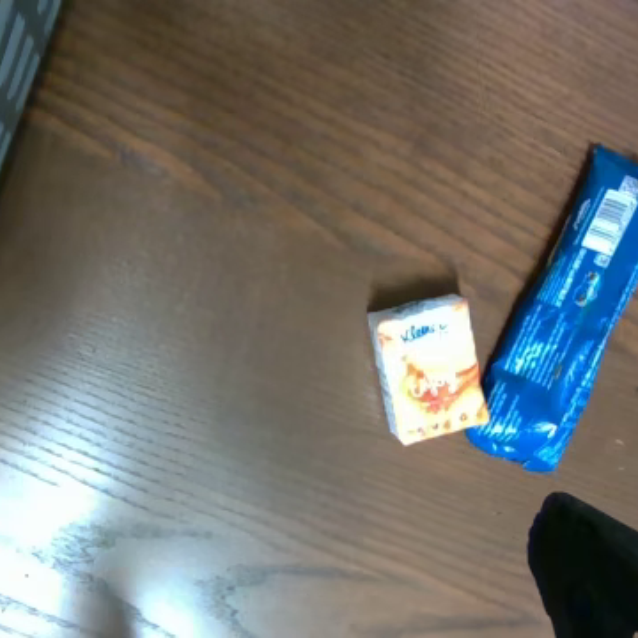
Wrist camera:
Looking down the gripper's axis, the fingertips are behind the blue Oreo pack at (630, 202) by 24.5 cm.
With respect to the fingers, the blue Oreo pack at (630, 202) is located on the right.
